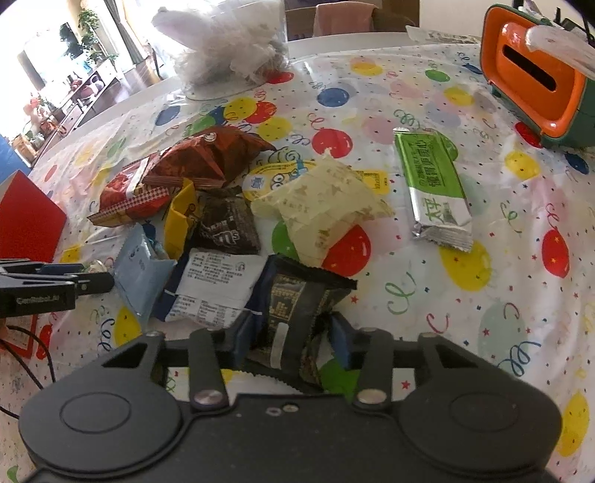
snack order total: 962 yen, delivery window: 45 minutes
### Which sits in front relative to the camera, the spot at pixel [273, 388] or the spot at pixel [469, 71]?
the spot at pixel [273, 388]

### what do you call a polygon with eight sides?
a polygon with eight sides is called an octagon.

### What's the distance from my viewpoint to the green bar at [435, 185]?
18.7cm

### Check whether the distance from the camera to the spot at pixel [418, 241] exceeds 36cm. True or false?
false

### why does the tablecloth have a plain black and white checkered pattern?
it isn't checkered, it's white with colorful balloons and streamers on it.

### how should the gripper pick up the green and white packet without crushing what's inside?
gently, by its sides

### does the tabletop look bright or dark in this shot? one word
bright

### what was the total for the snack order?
962 yen

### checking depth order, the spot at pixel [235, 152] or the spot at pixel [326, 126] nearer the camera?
the spot at pixel [235, 152]

